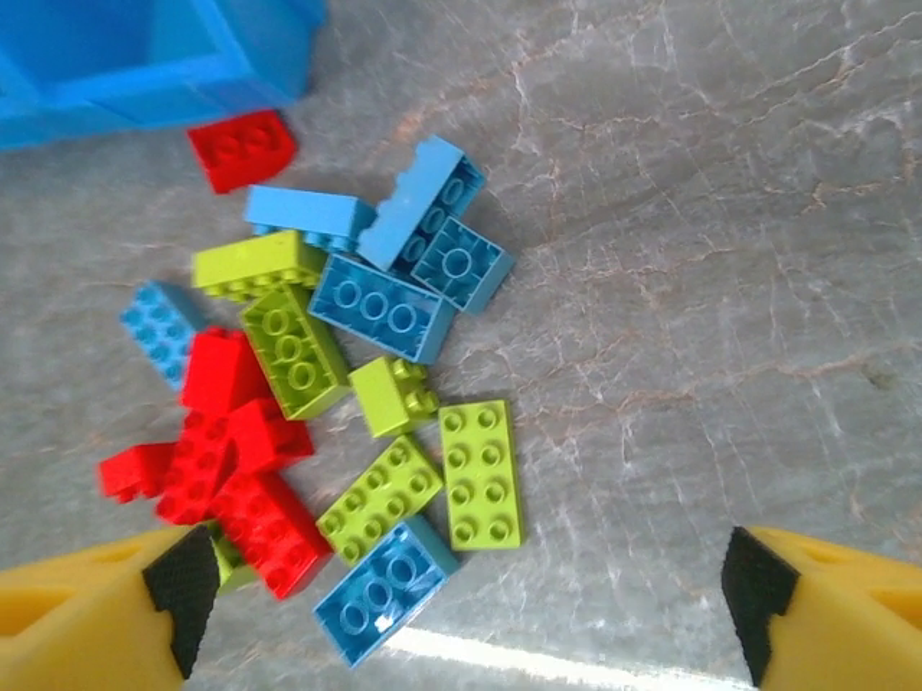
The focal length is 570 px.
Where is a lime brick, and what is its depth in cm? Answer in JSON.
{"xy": [401, 481], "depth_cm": 26.3}
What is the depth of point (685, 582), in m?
0.23
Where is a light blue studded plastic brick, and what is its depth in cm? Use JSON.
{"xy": [162, 317], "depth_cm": 30.9}
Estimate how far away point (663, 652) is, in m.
0.23
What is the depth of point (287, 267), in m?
0.27
